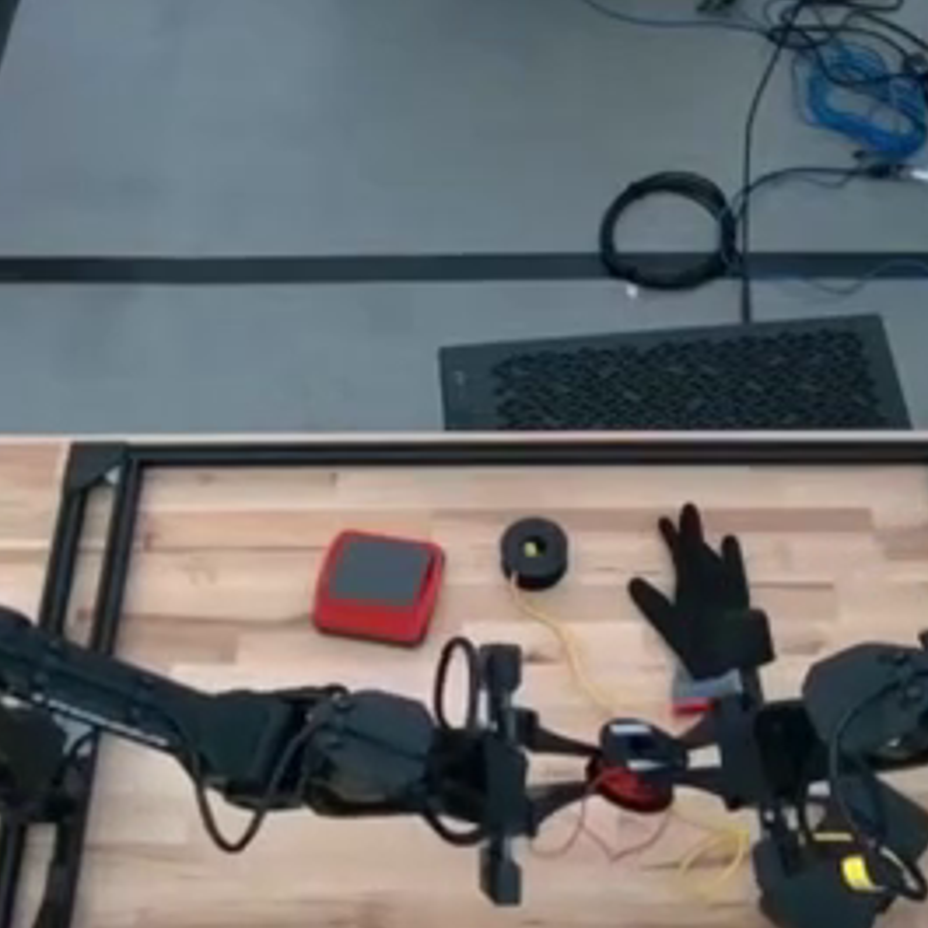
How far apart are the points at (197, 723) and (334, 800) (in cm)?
10.4
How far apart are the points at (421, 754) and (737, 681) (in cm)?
22.0
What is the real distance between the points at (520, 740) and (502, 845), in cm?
7.8
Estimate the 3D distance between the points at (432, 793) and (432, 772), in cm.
1.4
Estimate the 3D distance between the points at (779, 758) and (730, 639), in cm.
9.2
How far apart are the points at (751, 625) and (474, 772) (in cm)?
20.8
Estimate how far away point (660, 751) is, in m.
0.772
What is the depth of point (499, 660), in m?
0.768
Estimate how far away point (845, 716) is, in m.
0.623
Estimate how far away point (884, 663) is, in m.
0.623
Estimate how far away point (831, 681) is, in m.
0.633
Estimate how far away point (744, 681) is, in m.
0.751
